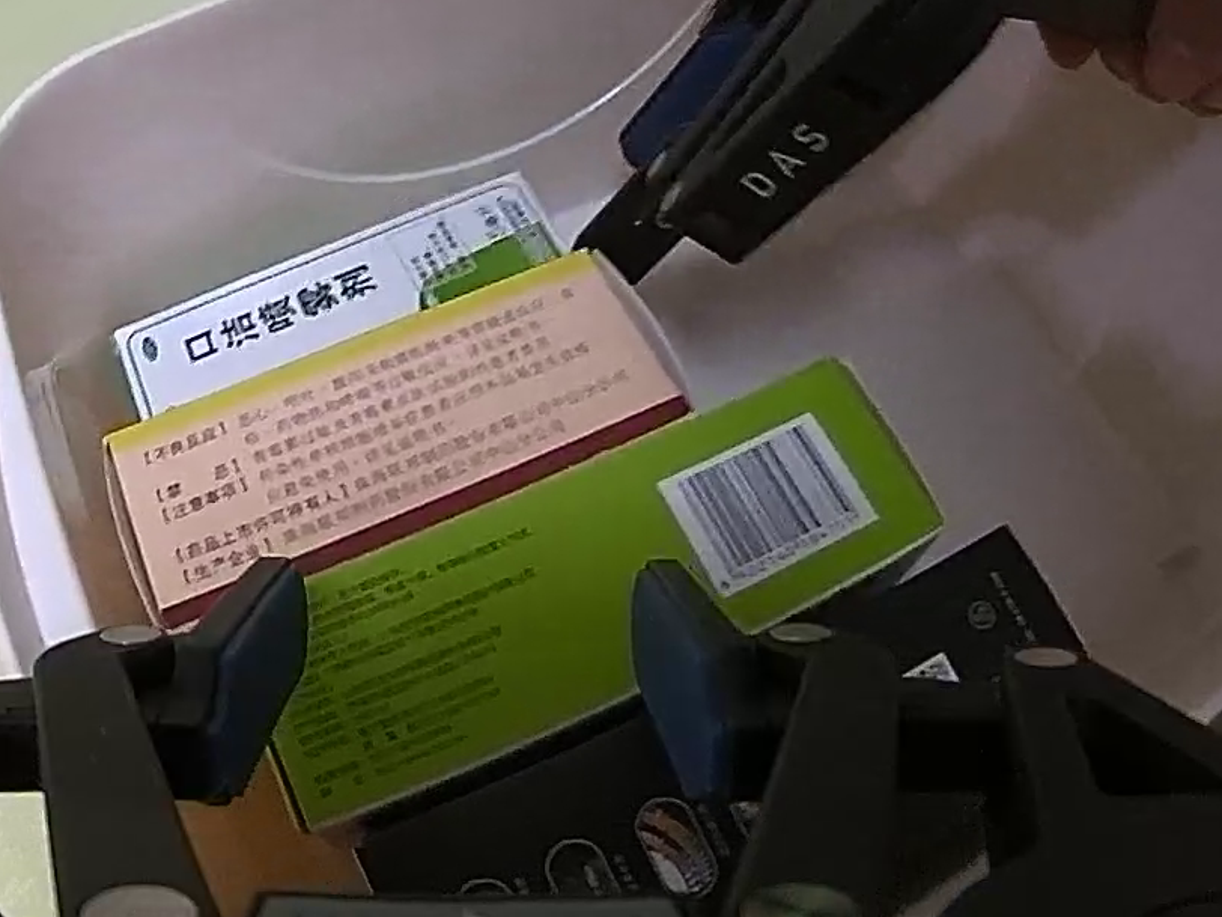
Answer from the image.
- camera to the tan box at column 325, row 458 distance pls
Tell me briefly.
- Along the camera's viewing axis, the tan box at column 325, row 458 is 19.9 centimeters out.
- camera to the pale plastic bin distance pls
Tell me briefly.
- Along the camera's viewing axis, the pale plastic bin is 27.4 centimeters out.
- camera to the green box at column 485, row 628 distance pls
Tell me briefly.
- Along the camera's viewing axis, the green box at column 485, row 628 is 17.3 centimeters out.
- How long is it, the tan box at column 325, row 458? Tell me briefly.
- The estimated length of the tan box at column 325, row 458 is 10.5 centimeters.
